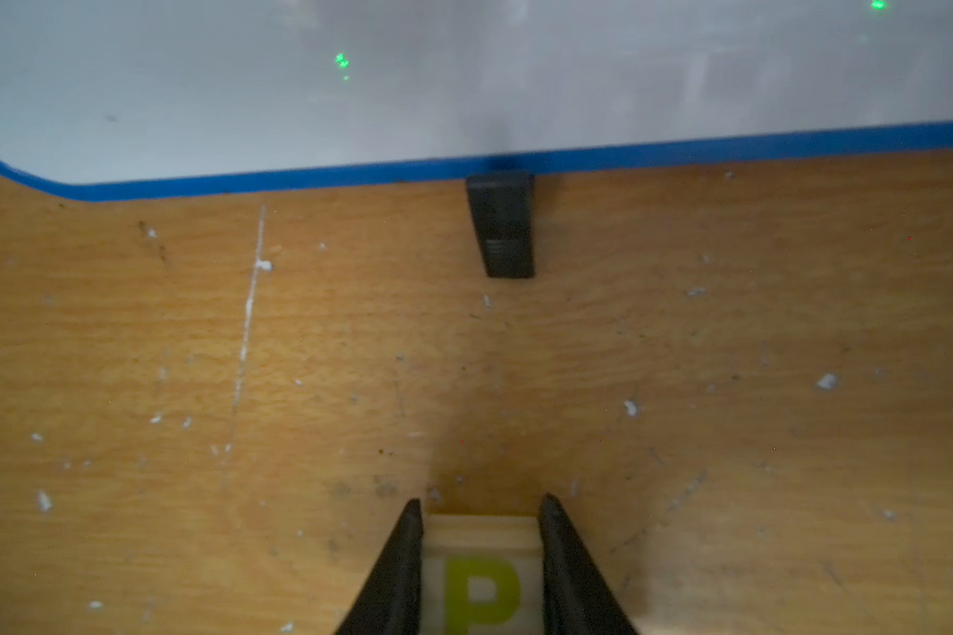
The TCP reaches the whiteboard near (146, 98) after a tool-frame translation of 83mm left, 94mm up and 41mm forward.
